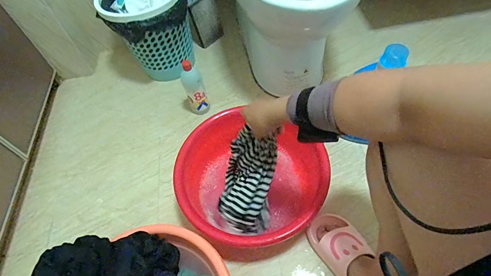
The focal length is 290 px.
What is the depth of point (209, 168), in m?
0.664
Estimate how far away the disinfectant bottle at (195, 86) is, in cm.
88.9
